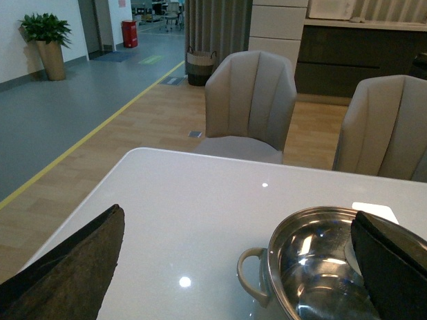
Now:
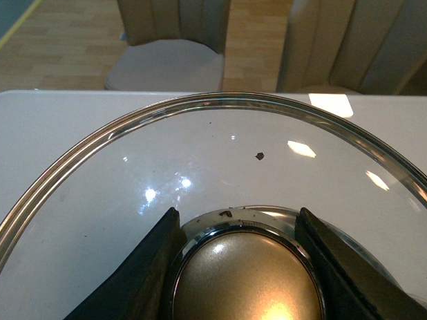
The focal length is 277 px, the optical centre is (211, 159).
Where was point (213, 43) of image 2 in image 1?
[275, 142]
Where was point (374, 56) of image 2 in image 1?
[417, 162]
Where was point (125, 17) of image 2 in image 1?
[208, 116]
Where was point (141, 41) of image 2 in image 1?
[216, 134]
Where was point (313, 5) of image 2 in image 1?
[362, 118]
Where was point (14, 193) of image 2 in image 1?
[147, 207]
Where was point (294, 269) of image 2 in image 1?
moved
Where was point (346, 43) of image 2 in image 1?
[391, 150]
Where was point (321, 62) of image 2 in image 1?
[369, 163]
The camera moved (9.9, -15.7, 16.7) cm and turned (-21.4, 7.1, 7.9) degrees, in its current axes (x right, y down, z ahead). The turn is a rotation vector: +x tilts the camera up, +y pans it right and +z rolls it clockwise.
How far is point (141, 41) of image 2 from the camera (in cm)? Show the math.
Match in image 1: (216, 134)
Lens distortion: small
Without the rotation = (216, 134) rotated by (21.4, -7.1, -7.9) degrees = (168, 22)
Disparity in x = 168 - 141 = 27 px
Pixels from centre = 168 - 211 = -43 px
Depth = (focal length * move right - pixels from centre * move ahead) / disparity = (277 * 9.9 - (-43) * 16.7) / 27 = (2742.3 - (-718.1)) / 27 = 3460.4 / 27 = 128.2 cm
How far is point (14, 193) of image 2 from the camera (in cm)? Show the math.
Match in image 1: (147, 207)
Lens distortion: small
Without the rotation = (147, 207) rotated by (21.4, -7.1, -7.9) degrees = (110, 114)
Disparity in x = 110 - 14 = 96 px
Pixels from centre = 110 - 211 = -101 px
Depth = (focal length * move right - pixels from centre * move ahead) / disparity = (277 * 9.9 - (-101) * 16.7) / 96 = (2742.3 - (-1686.7)) / 96 = 4429 / 96 = 46.1 cm
